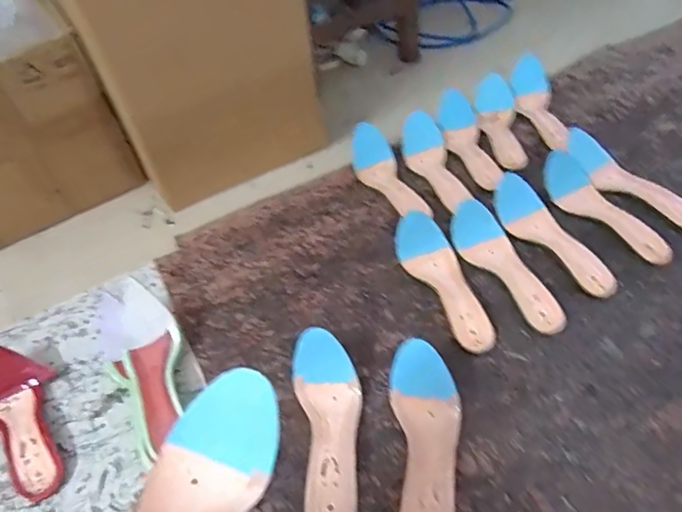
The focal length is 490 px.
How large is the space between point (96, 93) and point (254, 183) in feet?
0.968

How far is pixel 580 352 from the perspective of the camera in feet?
2.013

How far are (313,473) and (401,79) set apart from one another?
3.138 ft

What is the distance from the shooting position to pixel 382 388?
2.005 ft

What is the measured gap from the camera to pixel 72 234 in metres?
0.860

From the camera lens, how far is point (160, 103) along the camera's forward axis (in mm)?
814

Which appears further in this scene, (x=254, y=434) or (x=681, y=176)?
(x=681, y=176)

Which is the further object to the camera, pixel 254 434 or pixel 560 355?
pixel 560 355

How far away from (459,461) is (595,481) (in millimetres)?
141

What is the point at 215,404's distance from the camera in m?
0.339

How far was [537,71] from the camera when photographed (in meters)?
1.016

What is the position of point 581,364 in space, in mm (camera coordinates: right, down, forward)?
(298, 134, 602)

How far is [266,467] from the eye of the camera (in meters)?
0.333

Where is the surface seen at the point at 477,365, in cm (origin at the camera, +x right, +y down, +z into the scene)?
(17.2, 13.8, 61.1)

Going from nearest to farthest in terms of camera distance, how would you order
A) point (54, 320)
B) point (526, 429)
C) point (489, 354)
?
point (526, 429)
point (489, 354)
point (54, 320)

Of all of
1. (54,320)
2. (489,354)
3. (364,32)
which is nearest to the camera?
(489,354)

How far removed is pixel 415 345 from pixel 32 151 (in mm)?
690

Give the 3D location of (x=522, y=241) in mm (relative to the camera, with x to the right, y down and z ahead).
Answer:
(271, -21, 724)

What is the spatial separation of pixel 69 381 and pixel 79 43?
1.615 ft

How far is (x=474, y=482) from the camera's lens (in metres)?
0.524

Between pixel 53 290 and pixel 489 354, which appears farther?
pixel 53 290

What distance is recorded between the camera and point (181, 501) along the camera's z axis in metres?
0.333

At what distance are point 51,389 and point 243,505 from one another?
454mm
